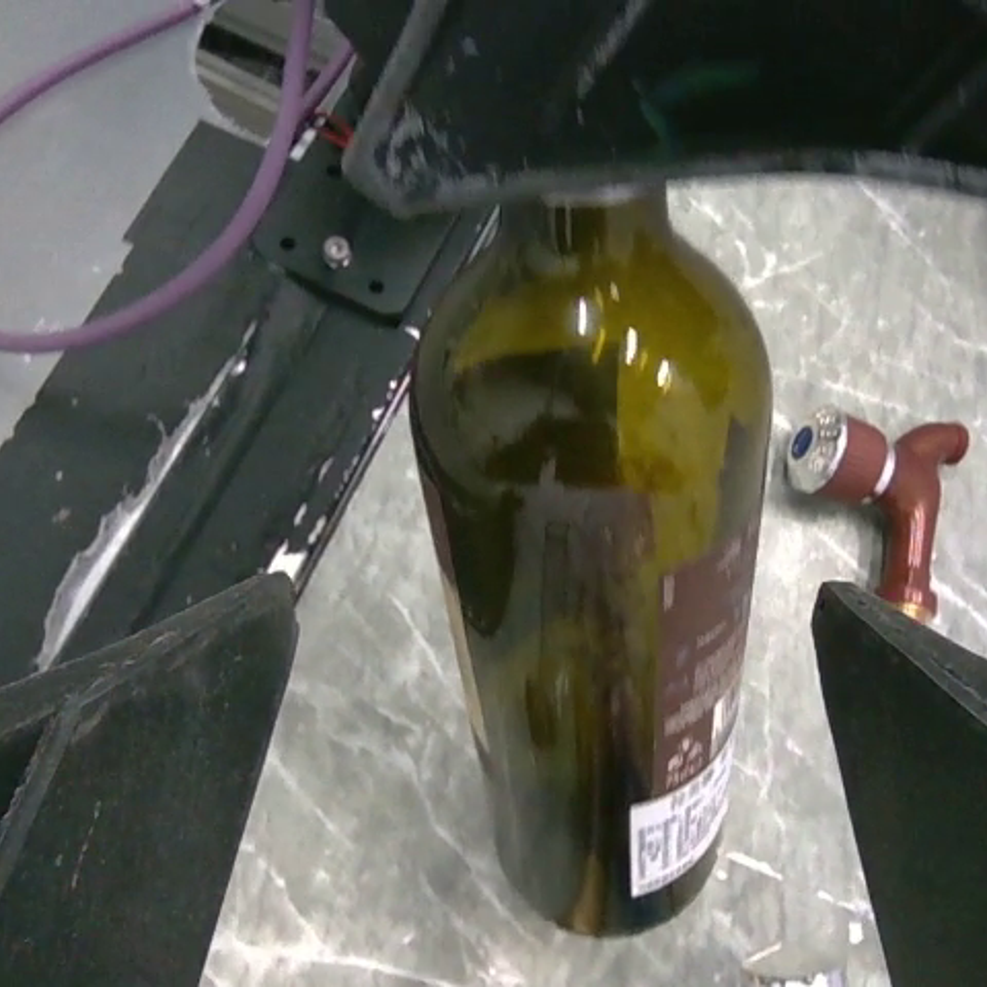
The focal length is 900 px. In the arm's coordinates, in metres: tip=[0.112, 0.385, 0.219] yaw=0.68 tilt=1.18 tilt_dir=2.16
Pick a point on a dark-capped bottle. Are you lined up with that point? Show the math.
Dark-capped bottle: at (595, 385)
Going straight down, the gripper lands at: (520, 628)
Gap right in the image ≈ 0.005 m
Gap up in the image ≈ 0.035 m
Image right, in the arm's axes = (cos(yaw), sin(yaw)) = (cos(0.68), sin(0.68)) = (0.778, 0.629)
Image up, in the arm's axes = (-sin(yaw), cos(yaw)) = (-0.629, 0.778)
Move = gap right * image right + gap up * image up = 0.005 * (0.778, 0.629) + 0.035 * (-0.629, 0.778) = (-0.018, 0.030) m
Target = tip + move = (0.112, 0.385) + (-0.018, 0.030) = (0.094, 0.415) m
Length of the move = sqrt((-0.018)^2 + 0.030^2) = 0.035 m
Lined up (within 0.02 m)? 0.035 >= 0.02, so no
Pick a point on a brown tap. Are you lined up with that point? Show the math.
Brown tap: at (848, 467)
Going straight down, the gripper lands at: (520, 628)
Gap right in the image ≈ 0.157 m
Gap up in the image ≈ 0.093 m
Image right, in the arm's axes = (cos(yaw), sin(yaw)) = (cos(0.68), sin(0.68)) = (0.778, 0.629)
Image up, in the arm's axes = (-sin(yaw), cos(yaw)) = (-0.629, 0.778)
Move = gap right * image right + gap up * image up = 0.157 * (0.778, 0.629) + 0.093 * (-0.629, 0.778) = (0.064, 0.171) m
Target = tip + move = (0.112, 0.385) + (0.064, 0.171) = (0.176, 0.556) m
Length of the move = sqrt(0.064^2 + 0.171^2) = 0.183 m
Lined up (within 0.02 m)? 0.183 >= 0.02, so no
